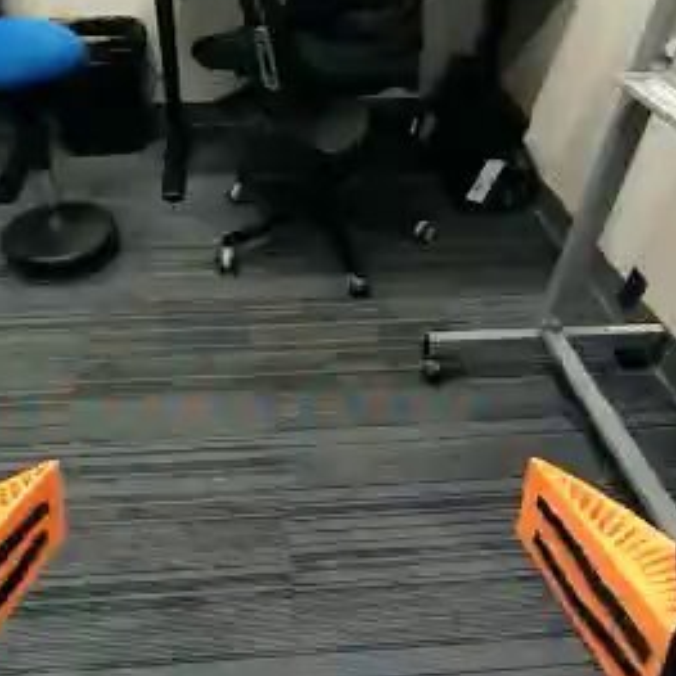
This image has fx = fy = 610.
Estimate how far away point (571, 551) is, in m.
0.151
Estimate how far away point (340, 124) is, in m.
1.564
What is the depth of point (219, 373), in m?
1.389
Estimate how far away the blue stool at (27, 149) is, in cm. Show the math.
True span ≈ 59.6 cm
Endpoints: (5, 19), (50, 275)
Apparent span = sqrt((50 - 5)^2 + (275 - 19)^2) = 260 px
Distance from the camera = focal length * true span / apparent span = 610 * 59.6 / 260 = 139.8 cm
